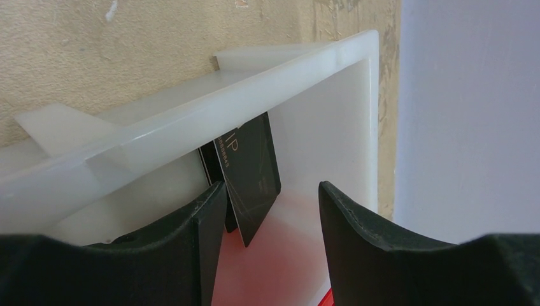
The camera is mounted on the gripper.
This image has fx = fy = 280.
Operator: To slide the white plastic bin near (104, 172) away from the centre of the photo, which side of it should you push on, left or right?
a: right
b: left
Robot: a
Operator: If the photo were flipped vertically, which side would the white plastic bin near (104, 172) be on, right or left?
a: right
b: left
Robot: b
